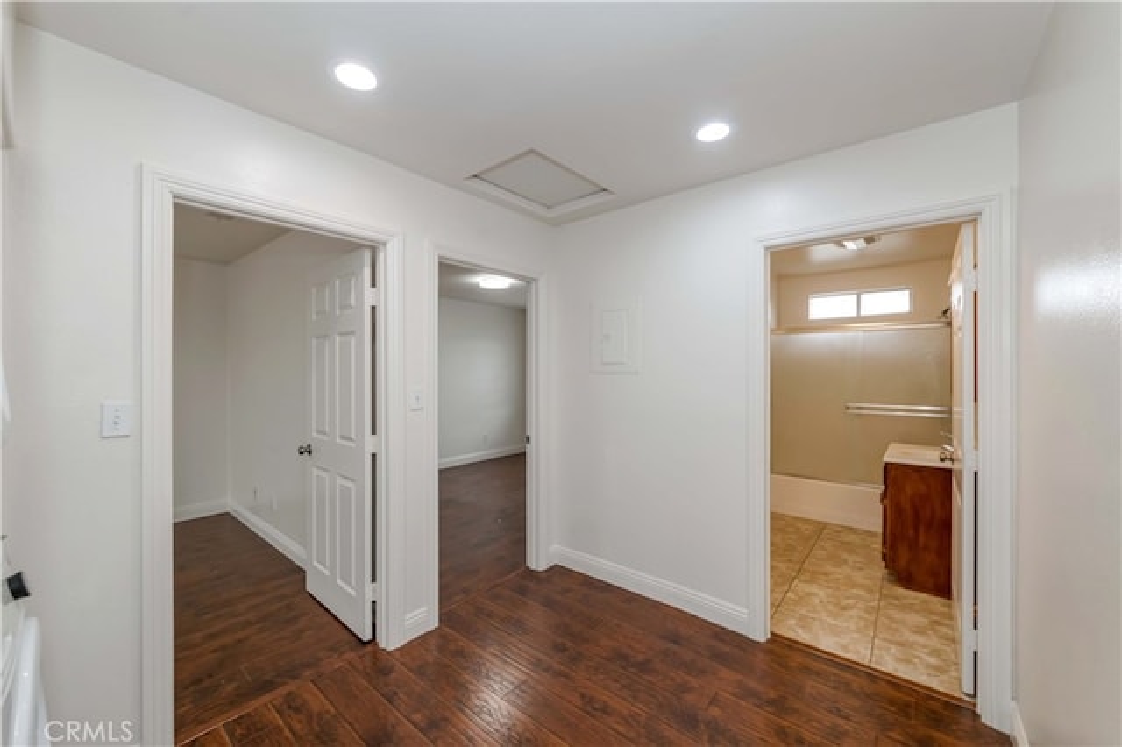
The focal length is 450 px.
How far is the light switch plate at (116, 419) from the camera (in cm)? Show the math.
Opposite edges: (116, 400), (116, 438)
Physical size ≈ 12.9 cm
Size in the image = 438 − 400 = 38 px
Distance = focal length × physical size / size in the image = 450 × 12.9 / 38 = 152.8 cm
